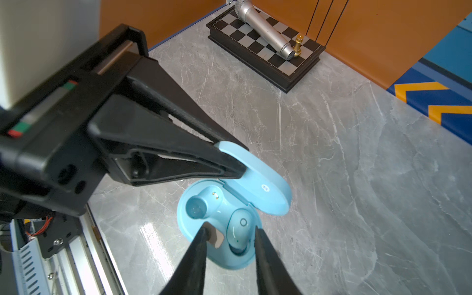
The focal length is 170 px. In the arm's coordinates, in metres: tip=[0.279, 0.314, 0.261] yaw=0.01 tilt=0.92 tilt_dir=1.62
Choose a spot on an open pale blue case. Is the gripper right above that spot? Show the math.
Open pale blue case: at (222, 204)
Going straight down, the gripper lands at: (232, 238)
Gap right in the picture ≈ -0.008 m
Gap up in the picture ≈ 0.018 m
Picture right, in the arm's axes = (cos(yaw), sin(yaw)) = (cos(0.01), sin(0.01)) = (1.000, 0.010)
Picture up, in the arm's axes = (-sin(yaw), cos(yaw)) = (-0.010, 1.000)
Move = gap right × picture right + gap up × picture up = -0.008 × (1.000, 0.010) + 0.018 × (-0.010, 1.000) = (-0.008, 0.018) m
New position = tip + move = (0.279, 0.314) + (-0.008, 0.018) = (0.271, 0.332) m
Length of the move = √((-0.008)² + 0.018²) = 0.01970 m
Lined up (within 0.02 m)? 0.01970 < 0.02, so yes
